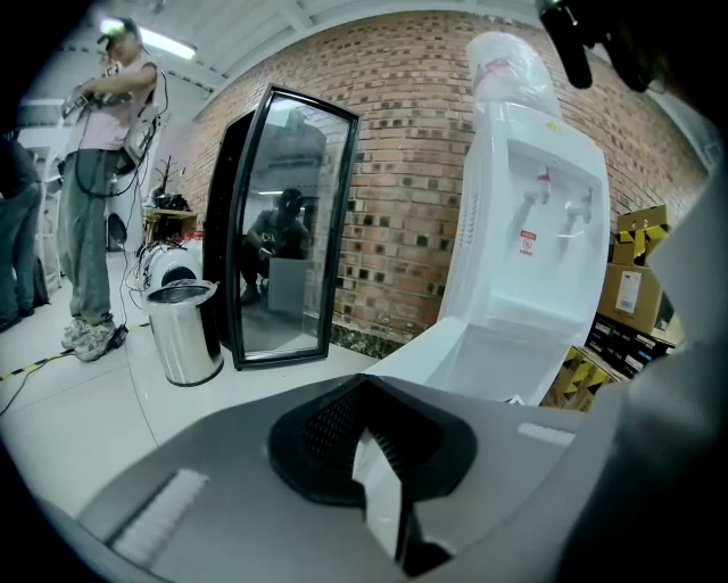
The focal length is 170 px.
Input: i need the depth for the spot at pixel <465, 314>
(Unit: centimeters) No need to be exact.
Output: about 28 centimeters
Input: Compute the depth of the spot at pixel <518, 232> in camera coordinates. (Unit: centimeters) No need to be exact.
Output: about 24 centimeters
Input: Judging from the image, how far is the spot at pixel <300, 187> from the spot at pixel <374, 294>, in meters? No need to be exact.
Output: about 0.52 meters
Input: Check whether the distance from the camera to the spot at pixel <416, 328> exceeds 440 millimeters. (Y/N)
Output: Y
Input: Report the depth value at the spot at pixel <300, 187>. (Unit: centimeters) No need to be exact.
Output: about 52 centimeters
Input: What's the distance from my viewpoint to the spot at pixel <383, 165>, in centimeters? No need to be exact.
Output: about 65 centimeters
